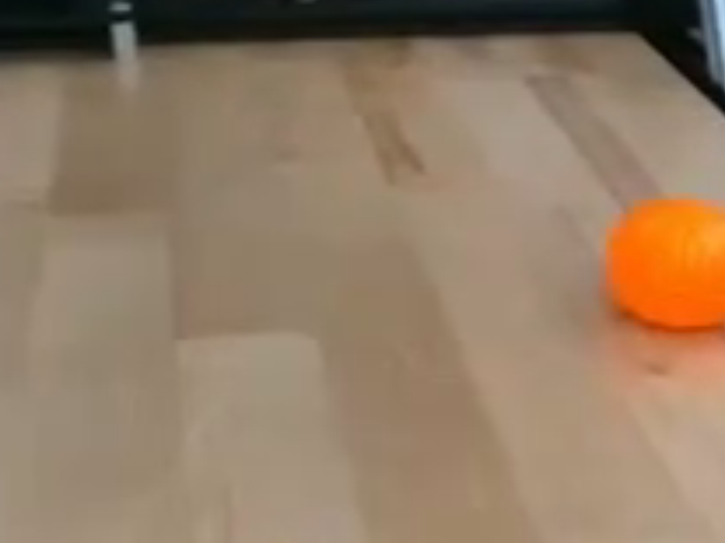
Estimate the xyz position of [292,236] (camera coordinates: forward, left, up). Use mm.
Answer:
(464, 27, 13)

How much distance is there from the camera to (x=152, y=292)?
42.4cm

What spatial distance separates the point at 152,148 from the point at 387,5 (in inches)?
8.15

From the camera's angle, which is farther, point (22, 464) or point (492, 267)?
point (492, 267)

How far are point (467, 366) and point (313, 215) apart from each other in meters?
0.125

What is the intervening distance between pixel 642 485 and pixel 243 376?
135 mm

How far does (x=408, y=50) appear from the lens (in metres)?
0.667

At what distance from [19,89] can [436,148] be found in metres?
0.216

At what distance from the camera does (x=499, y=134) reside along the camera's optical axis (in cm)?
56.1

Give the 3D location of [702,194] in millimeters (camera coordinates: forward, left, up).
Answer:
(505, -153, 34)

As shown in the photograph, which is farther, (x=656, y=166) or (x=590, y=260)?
(x=656, y=166)

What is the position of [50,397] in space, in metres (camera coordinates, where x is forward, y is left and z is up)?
(0.365, 0.097, -0.041)

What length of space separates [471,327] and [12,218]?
194mm

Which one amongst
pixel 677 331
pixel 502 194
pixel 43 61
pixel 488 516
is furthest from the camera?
pixel 43 61

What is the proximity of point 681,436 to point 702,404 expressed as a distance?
2.1 centimetres

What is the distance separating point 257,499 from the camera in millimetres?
321

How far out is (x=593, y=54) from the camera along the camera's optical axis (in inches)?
26.41

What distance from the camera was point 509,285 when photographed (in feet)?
1.414

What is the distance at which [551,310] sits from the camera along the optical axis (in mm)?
415

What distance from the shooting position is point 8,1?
64.6 centimetres

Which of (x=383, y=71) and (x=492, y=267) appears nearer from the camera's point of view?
(x=492, y=267)

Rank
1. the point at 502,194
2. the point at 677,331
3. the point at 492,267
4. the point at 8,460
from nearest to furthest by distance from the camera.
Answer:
the point at 8,460 < the point at 677,331 < the point at 492,267 < the point at 502,194

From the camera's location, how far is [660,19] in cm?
70.1
